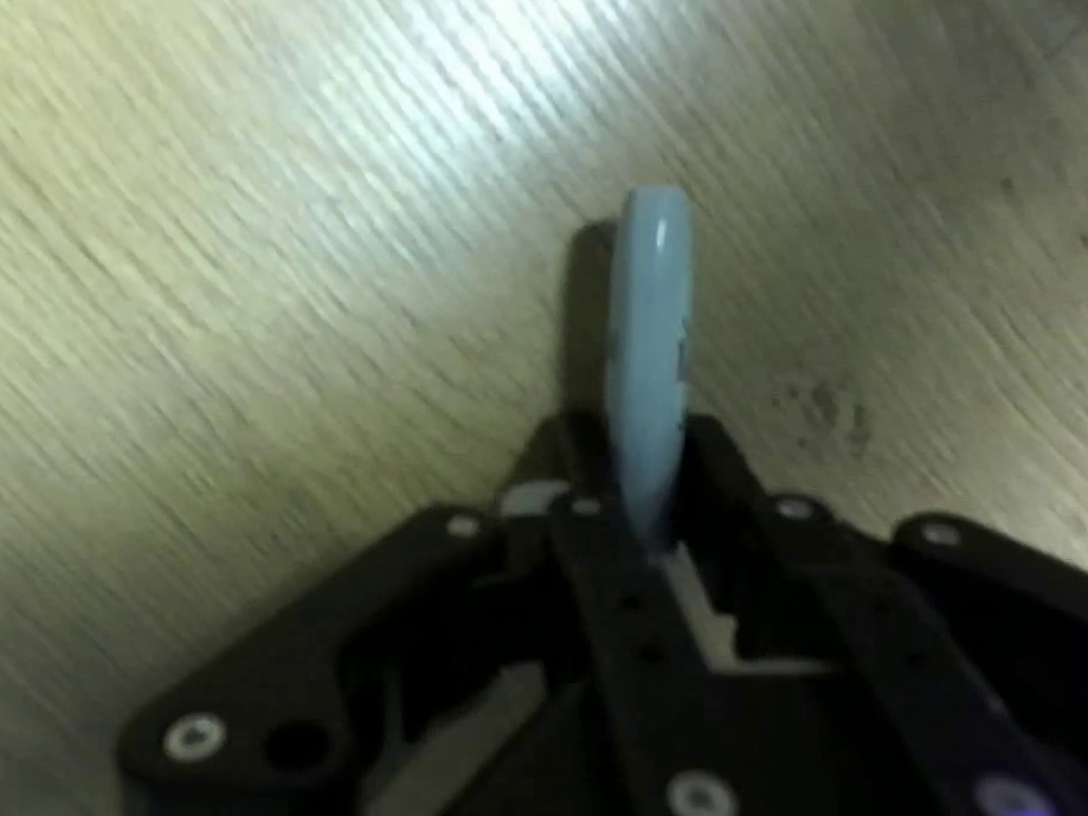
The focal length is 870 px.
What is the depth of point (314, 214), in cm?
16.4
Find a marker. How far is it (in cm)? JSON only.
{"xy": [651, 307], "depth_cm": 15.1}
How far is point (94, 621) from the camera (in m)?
0.164
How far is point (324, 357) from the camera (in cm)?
16.7
